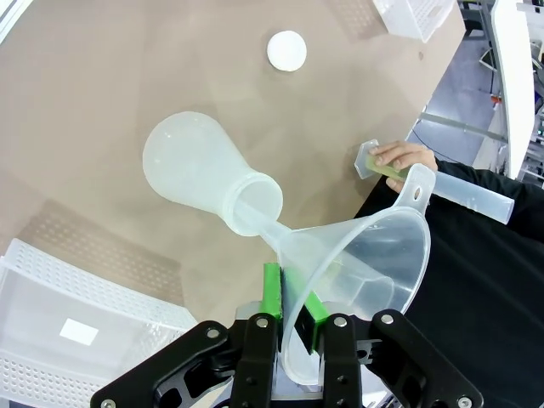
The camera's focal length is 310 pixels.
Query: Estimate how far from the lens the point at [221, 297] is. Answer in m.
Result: 0.46
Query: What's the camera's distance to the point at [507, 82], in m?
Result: 0.89
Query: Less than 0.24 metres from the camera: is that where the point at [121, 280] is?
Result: nope
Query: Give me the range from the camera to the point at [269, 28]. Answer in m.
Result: 0.34
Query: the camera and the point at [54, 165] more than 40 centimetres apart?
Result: nope
